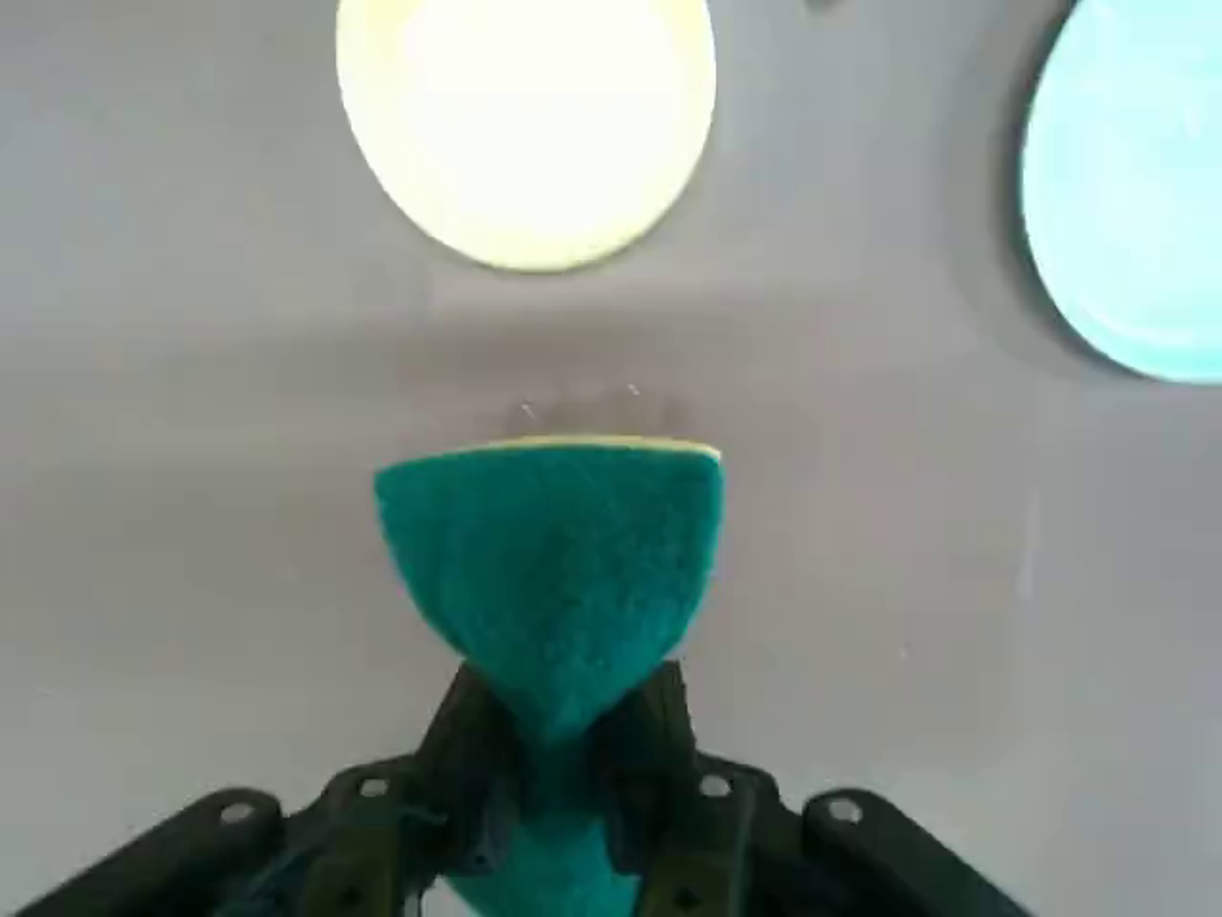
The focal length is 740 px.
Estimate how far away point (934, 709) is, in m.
0.38
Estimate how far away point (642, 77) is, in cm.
26.6
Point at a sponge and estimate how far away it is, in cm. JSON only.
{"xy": [550, 554], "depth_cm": 11.9}
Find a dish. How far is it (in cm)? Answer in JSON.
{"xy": [526, 127], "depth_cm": 27.2}
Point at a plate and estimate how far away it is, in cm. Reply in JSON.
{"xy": [1135, 190], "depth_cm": 28.8}
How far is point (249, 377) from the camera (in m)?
0.31
